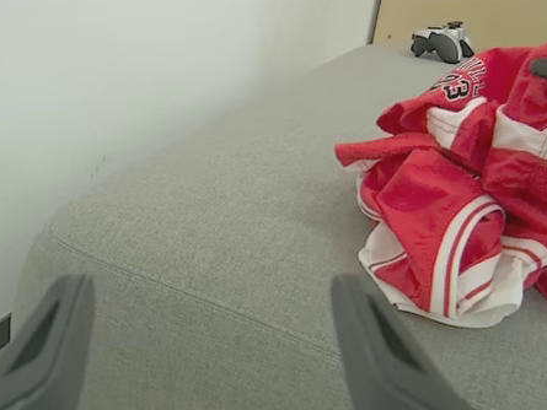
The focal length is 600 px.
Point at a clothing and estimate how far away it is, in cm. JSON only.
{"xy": [505, 172], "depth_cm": 44.3}
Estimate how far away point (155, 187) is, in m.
0.614
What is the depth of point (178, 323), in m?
0.502
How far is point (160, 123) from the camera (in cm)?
115.5
